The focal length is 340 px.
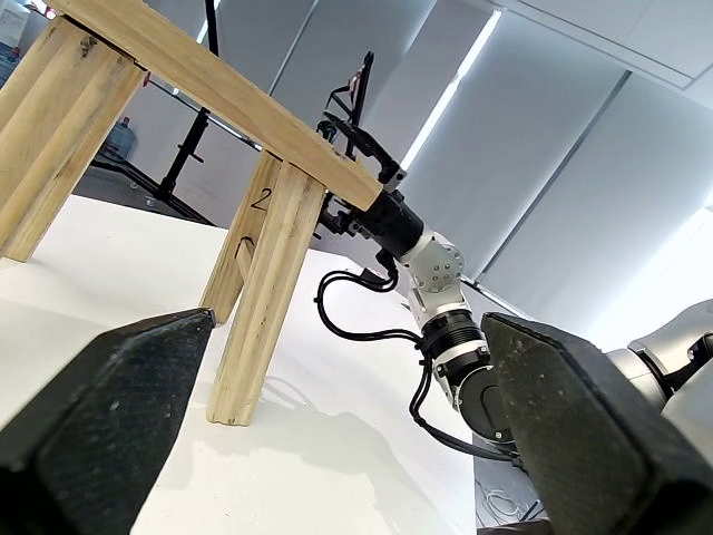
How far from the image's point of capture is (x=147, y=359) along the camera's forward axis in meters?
0.068

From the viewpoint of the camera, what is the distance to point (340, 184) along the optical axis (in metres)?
0.269

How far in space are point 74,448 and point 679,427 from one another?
0.876ft

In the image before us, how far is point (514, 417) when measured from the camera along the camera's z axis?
82mm

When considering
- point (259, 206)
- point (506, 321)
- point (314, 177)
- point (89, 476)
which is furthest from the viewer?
point (259, 206)

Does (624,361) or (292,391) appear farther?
(292,391)

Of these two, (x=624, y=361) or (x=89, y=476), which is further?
(x=624, y=361)

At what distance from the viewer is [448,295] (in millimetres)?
385

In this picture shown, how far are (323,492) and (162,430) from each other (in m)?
0.256

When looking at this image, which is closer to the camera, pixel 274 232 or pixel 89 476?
pixel 89 476

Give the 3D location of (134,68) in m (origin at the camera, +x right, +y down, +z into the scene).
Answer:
(-0.180, -0.182, 0.273)

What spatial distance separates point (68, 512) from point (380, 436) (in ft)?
1.312

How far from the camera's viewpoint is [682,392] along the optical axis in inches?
7.94

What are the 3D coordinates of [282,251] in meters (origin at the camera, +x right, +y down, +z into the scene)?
(-0.060, -0.033, 0.274)

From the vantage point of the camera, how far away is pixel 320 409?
38.9 centimetres

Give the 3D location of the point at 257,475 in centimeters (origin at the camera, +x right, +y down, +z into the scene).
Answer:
(-7.7, 14.2, 26.4)

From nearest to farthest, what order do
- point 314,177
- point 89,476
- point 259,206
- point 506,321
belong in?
1. point 89,476
2. point 506,321
3. point 314,177
4. point 259,206

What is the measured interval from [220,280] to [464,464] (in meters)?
0.405

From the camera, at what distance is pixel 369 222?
0.352 metres

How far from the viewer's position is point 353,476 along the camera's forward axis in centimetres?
32.5

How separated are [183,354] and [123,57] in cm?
29.2

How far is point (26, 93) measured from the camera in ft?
0.764
